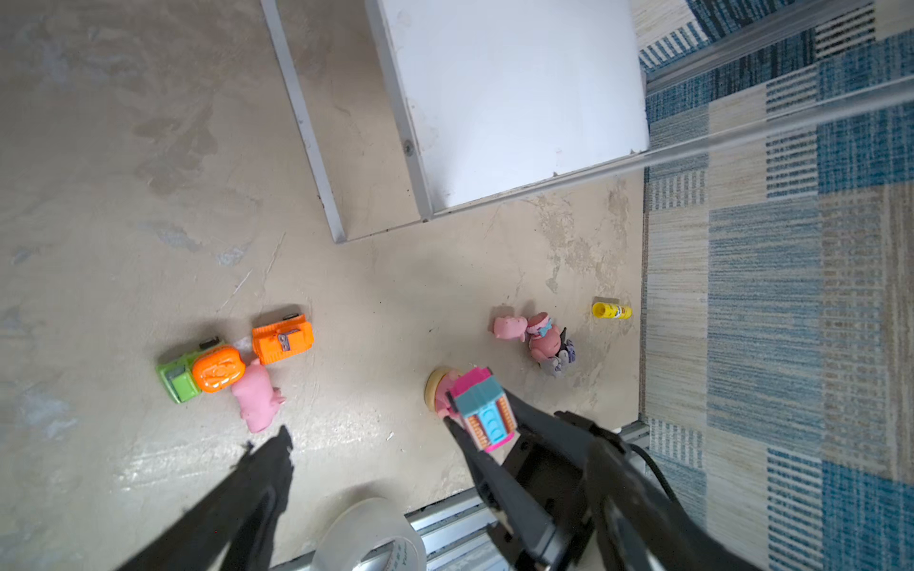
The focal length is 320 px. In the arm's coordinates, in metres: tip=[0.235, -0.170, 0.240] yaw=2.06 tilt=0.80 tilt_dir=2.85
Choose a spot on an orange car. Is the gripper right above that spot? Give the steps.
Orange car: at (282, 338)
Going straight down, the gripper lands at: (285, 357)
Offset right in the image ≈ -0.004 m
Offset up in the image ≈ 0.016 m
Image right, in the arm's axes = (cos(yaw), sin(yaw)) = (cos(2.06), sin(2.06)) = (-0.470, 0.883)
Image up, in the arm's axes = (-sin(yaw), cos(yaw)) = (-0.883, -0.470)
Move = offset right * image right + offset up * image up = -0.004 * (-0.470, 0.883) + 0.016 * (-0.883, -0.470) = (-0.012, -0.011) m
Goal = tip + move = (0.235, -0.170) + (-0.012, -0.011) = (0.223, -0.181) m
Distance to move = sqrt((-0.012)^2 + (-0.011)^2) = 0.016 m
Lined up (within 0.02 m)? 0.016 < 0.02, so yes
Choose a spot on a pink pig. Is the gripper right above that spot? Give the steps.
Pink pig: at (257, 395)
Going straight down, the gripper lands at: (285, 357)
Offset right in the image ≈ -0.019 m
Offset up in the image ≈ -0.024 m
Image right, in the arm's axes = (cos(yaw), sin(yaw)) = (cos(2.06), sin(2.06)) = (-0.470, 0.883)
Image up, in the arm's axes = (-sin(yaw), cos(yaw)) = (-0.883, -0.470)
Move = offset right * image right + offset up * image up = -0.019 * (-0.470, 0.883) + (-0.024) * (-0.883, -0.470) = (0.030, -0.005) m
Goal = tip + move = (0.235, -0.170) + (0.030, -0.005) = (0.265, -0.175) m
Distance to move = sqrt(0.030^2 + (-0.005)^2) = 0.030 m
Lined up (within 0.02 m)? 0.030 >= 0.02, so no
